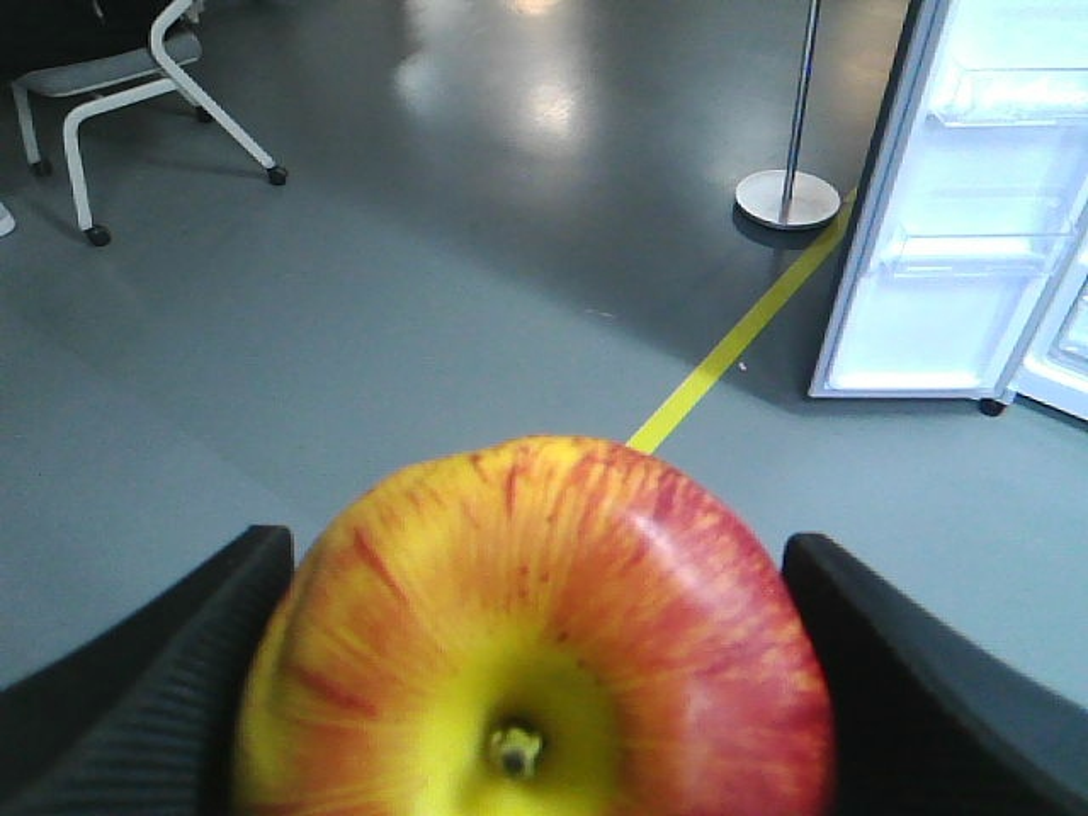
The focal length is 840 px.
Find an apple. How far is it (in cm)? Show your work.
Location: (538, 628)
Endpoints: (269, 626), (801, 626)
Size in pixels = 801 − 269 = 532 px
Actual size ≈ 6.0 cm
Distance from the camera = focal length × actual size ÷ size in pixels = 840 × 6.0 ÷ 532 = 9.5 cm
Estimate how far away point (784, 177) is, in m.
2.216
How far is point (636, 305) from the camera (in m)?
2.003
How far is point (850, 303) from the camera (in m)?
1.498
